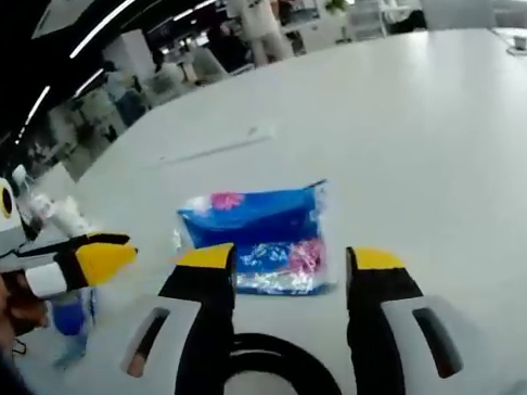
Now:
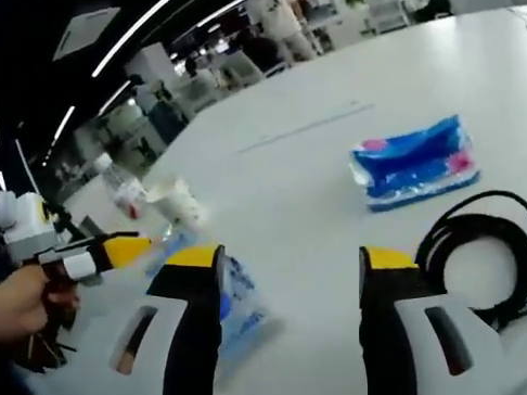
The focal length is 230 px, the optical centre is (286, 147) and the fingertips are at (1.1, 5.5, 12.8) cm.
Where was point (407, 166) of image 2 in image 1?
[246, 243]
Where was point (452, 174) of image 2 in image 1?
[295, 273]
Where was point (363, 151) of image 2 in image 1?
[196, 213]
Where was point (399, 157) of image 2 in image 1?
[233, 230]
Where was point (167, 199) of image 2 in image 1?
[57, 216]
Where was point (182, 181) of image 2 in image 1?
[71, 200]
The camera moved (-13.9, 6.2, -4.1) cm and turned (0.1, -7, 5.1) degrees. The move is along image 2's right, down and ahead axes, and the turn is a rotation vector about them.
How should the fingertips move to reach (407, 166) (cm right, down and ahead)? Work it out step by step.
In image 1: (246, 243)
Lens distortion: too large to triangulate
Depth by eye ≈ 22.7 cm
Right of the camera ≈ 13.2 cm
Down from the camera ≈ 2.1 cm
Offset = (right, down, depth) − fingertips = (13.2, 2.1, 22.7) − (1.1, 5.5, 12.8) = (12.1, -3.4, 9.9) cm
Is that point where the fingertips would close? no
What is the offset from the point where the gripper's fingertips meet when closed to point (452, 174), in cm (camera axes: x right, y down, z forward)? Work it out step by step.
In image 1: (295, 273)
Lens distortion: too large to triangulate
Depth by eye ≈ 19.3 cm
Right of the camera ≈ 17.3 cm
Down from the camera ≈ 2.8 cm
Offset = (right, down, depth) − fingertips = (17.3, 2.8, 19.3) − (1.1, 5.5, 12.8) = (16.2, -2.7, 6.5) cm
Is that point where the fingertips would close? no
